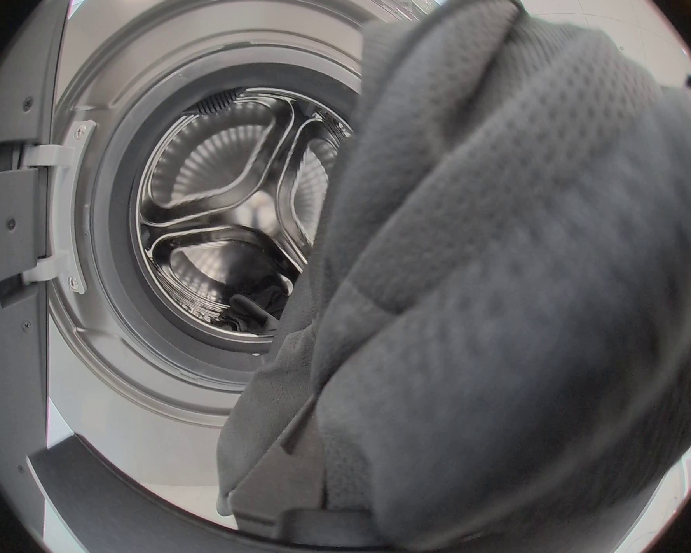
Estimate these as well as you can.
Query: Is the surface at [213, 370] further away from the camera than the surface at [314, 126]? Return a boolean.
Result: False
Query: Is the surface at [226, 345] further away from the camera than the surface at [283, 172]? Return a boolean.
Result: False
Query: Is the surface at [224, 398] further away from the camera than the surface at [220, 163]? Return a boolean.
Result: False
